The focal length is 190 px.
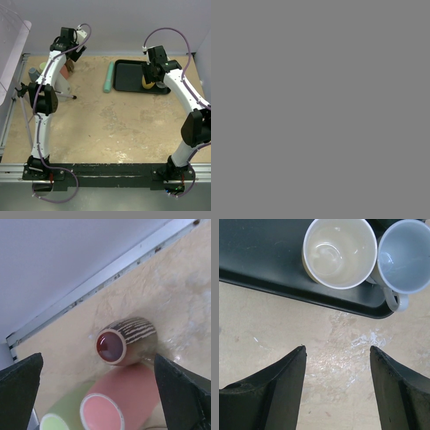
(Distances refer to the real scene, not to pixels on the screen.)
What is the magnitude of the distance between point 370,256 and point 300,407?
0.28m

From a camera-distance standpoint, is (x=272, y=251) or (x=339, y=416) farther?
(x=339, y=416)

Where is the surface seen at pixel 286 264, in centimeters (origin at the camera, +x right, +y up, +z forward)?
(-5.6, 8.9, 29.1)

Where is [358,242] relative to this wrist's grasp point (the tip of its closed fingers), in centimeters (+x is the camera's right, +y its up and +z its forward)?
(3.2, 12.9, 8.4)

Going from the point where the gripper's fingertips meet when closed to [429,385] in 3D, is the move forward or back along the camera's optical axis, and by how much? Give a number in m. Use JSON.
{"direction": "back", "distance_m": 0.075}

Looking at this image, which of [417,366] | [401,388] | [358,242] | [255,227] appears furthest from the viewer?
[417,366]

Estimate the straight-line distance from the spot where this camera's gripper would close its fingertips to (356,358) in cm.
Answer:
20.8

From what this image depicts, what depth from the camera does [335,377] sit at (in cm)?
34.7

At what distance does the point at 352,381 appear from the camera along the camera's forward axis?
1.164ft

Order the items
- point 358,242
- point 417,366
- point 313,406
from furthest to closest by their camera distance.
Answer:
point 417,366 → point 313,406 → point 358,242

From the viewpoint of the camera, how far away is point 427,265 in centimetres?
24.0

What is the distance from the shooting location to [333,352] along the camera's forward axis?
13.21 inches

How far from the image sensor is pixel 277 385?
82 millimetres

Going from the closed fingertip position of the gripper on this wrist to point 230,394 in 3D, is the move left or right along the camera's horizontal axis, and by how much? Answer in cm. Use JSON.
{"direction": "left", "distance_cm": 3.4}

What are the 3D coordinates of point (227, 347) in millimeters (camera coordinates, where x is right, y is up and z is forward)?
(-148, -35, 303)

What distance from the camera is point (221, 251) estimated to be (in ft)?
0.90

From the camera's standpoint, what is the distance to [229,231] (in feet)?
0.89

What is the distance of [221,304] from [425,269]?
0.29m

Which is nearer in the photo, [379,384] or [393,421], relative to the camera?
[393,421]

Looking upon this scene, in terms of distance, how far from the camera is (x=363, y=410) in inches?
14.71

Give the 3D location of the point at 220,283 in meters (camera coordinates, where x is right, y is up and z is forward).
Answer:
(-0.147, 0.059, 0.283)

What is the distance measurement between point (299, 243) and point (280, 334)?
142 millimetres

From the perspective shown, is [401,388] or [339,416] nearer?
[401,388]

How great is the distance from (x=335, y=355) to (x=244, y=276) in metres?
0.19

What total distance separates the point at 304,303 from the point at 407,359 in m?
0.23

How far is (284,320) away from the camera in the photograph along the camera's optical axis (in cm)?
30.9

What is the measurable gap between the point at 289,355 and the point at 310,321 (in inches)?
7.77
